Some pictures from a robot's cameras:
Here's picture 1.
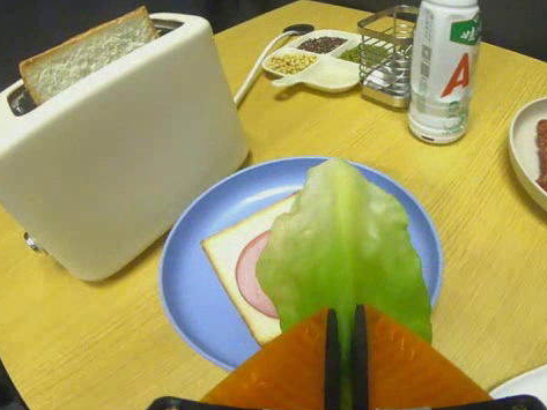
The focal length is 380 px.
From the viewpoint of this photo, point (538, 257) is 25.0 cm away.
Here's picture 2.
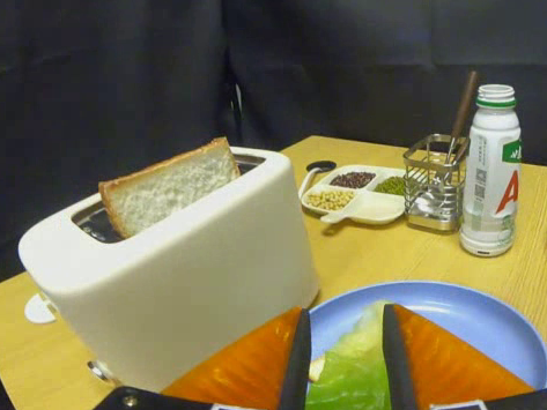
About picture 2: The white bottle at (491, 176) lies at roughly 32.6 cm from the camera.
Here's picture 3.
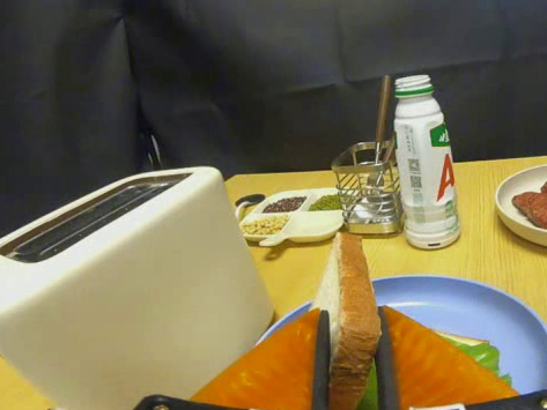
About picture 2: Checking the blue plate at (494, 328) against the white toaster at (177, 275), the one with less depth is the white toaster.
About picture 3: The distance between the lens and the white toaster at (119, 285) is 19.2 cm.
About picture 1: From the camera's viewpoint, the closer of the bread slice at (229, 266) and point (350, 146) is the bread slice at (229, 266).
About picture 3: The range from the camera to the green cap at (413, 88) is 34.2 cm.
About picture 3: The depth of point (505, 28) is 51.5 cm.
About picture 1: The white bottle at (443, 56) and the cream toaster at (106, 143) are 28.2 cm apart.
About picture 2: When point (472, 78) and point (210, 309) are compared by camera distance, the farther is point (472, 78).
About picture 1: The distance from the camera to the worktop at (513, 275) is 24.6 cm.
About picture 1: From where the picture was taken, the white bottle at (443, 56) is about 27.5 cm away.
